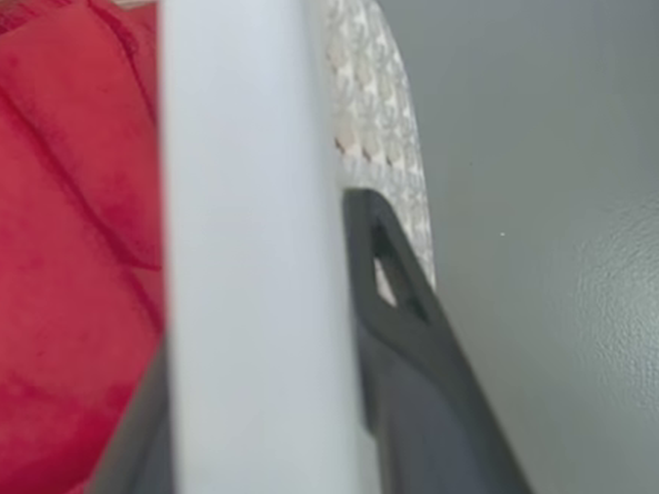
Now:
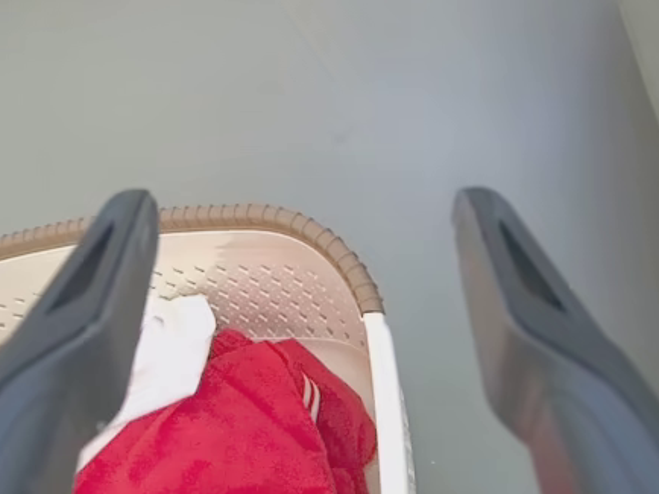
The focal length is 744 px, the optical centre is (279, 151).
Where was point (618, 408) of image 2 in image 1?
on the gripper
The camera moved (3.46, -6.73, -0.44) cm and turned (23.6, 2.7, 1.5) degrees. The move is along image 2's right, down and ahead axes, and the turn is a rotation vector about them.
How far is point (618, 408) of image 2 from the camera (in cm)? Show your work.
Same point in image 1: it moves with the camera, so can't triangulate
Depth ≈ 7.1 cm
